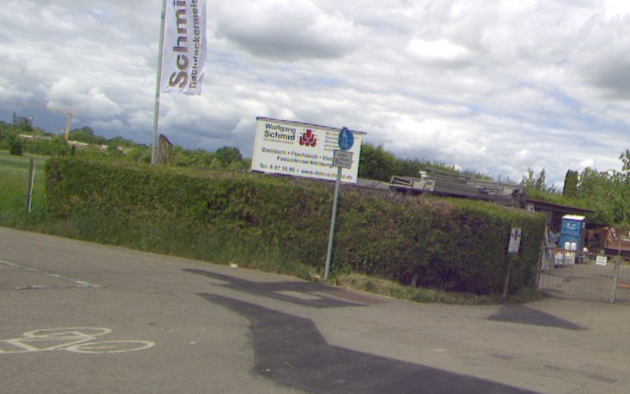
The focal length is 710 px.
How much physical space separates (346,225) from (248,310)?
15.4 feet

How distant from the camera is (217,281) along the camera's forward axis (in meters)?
12.4

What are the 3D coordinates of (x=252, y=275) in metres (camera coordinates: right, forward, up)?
(-1.11, 13.58, -1.40)

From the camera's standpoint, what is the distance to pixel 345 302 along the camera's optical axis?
1175 centimetres

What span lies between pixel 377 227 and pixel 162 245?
517 cm

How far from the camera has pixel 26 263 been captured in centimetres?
1266

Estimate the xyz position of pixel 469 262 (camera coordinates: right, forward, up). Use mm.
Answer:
(3224, 14558, -1337)

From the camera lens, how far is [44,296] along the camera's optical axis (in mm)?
9130

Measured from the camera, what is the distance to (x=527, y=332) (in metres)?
10.1

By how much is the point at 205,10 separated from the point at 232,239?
20.5 ft

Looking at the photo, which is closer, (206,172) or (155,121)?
(206,172)

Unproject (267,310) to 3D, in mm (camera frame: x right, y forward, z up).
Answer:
(-610, 9770, -1465)

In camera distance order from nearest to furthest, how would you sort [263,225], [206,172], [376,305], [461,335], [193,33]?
[461,335], [376,305], [263,225], [206,172], [193,33]

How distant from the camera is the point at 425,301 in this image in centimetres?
1315

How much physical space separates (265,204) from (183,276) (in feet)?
9.05

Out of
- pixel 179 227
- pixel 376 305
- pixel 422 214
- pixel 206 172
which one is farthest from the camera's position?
pixel 206 172

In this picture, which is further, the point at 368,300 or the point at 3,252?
the point at 3,252

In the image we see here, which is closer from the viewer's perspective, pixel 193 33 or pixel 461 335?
pixel 461 335

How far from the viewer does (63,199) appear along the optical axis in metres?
19.1

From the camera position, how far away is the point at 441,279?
14.5 metres

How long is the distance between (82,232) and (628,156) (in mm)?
45862

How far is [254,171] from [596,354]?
11.2 m

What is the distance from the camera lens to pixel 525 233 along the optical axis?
16.8 m
